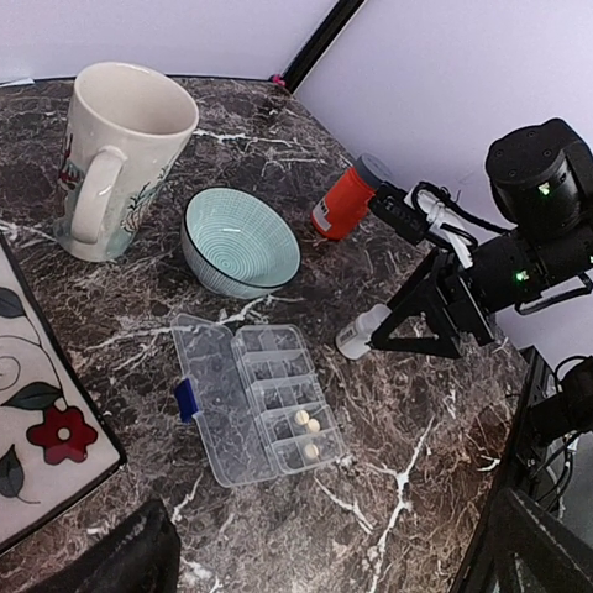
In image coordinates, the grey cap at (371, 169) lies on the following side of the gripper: right.
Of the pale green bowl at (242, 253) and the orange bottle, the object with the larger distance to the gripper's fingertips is the orange bottle.
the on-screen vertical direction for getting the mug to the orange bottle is down
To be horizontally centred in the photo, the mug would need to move right.
